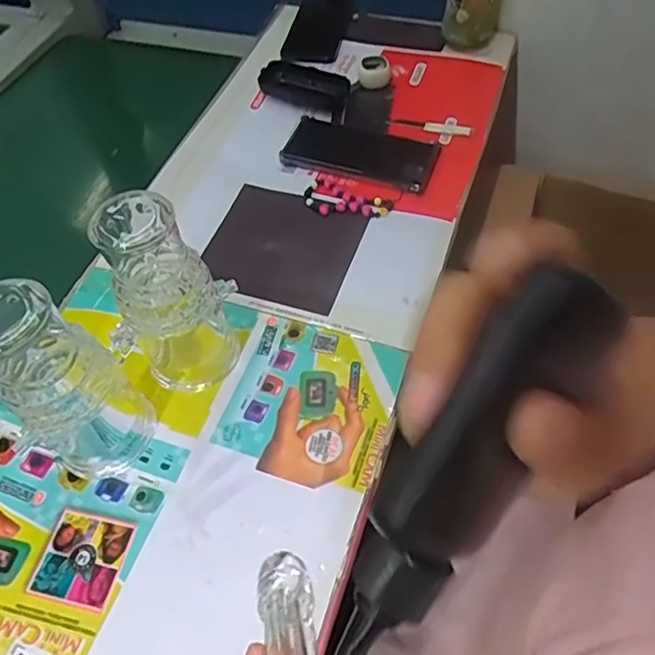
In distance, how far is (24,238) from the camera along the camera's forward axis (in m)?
0.90

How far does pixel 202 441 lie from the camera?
0.46m

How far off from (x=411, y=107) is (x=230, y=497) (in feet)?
1.59

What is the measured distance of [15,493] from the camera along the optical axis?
44.9 centimetres

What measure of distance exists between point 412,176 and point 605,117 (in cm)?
37.0

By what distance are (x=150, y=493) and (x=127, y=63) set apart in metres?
0.80

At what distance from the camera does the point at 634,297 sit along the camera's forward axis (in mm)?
844

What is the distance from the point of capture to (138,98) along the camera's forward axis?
39.57 inches

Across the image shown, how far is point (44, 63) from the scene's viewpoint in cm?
82.8

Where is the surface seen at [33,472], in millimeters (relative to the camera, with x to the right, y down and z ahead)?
(-235, 116, 458)

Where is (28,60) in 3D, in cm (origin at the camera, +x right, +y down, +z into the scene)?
(-42.8, -38.3, 82.0)

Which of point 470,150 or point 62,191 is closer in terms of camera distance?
point 470,150

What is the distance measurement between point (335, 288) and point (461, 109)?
0.946 ft

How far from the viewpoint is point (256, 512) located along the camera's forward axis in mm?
430

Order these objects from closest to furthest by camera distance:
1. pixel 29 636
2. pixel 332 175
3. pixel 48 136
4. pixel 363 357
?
pixel 29 636
pixel 363 357
pixel 332 175
pixel 48 136

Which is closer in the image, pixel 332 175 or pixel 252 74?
pixel 332 175

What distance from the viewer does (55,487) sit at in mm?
451

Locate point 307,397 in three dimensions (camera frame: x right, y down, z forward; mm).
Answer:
(-17, 59, 482)

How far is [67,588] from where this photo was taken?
40.7 centimetres

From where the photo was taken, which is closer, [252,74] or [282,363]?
[282,363]

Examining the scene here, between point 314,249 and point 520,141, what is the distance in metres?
0.50

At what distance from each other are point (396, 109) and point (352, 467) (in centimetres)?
43.7

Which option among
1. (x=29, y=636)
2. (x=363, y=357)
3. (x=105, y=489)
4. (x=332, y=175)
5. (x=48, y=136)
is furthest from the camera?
(x=48, y=136)
